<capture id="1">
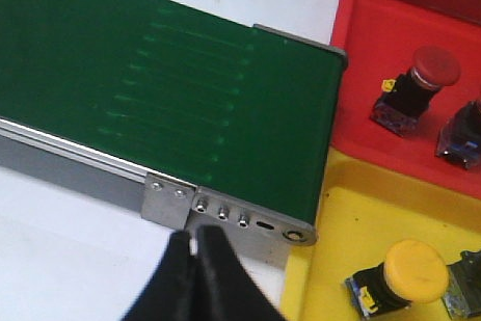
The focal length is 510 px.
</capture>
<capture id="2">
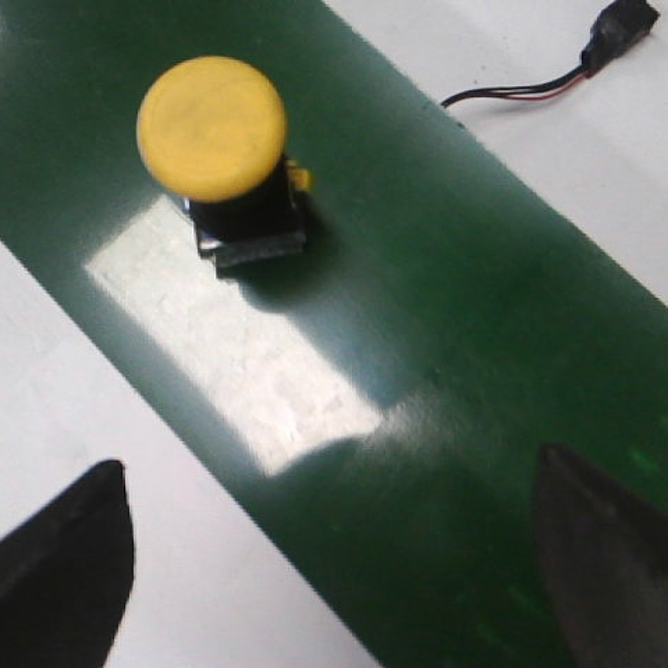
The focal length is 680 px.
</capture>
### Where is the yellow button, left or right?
Left.

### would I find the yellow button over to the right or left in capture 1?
Right.

